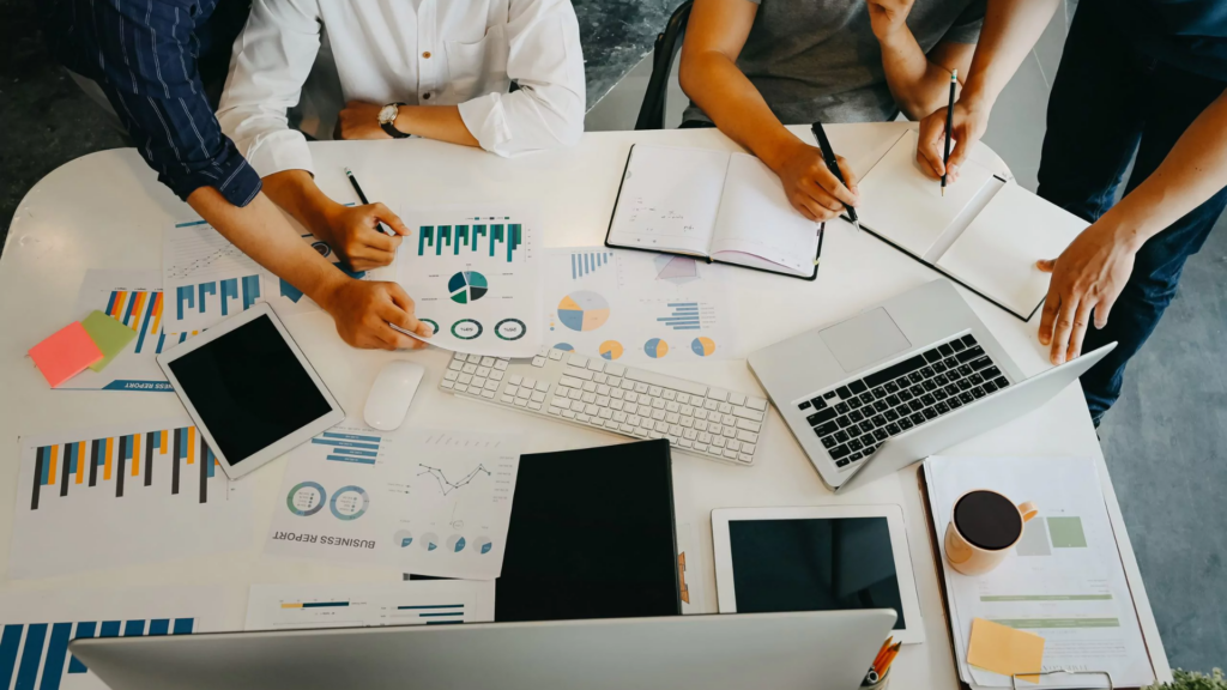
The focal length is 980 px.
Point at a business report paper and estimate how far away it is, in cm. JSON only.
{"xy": [400, 500], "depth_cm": 124.3}
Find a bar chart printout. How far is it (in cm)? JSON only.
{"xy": [369, 604], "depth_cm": 117.8}
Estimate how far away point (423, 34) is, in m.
1.621
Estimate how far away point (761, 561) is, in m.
1.196
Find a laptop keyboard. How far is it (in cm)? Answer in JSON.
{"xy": [901, 397], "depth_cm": 129.0}
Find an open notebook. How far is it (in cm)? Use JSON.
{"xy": [967, 227], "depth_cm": 146.0}
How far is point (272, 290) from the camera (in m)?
1.433
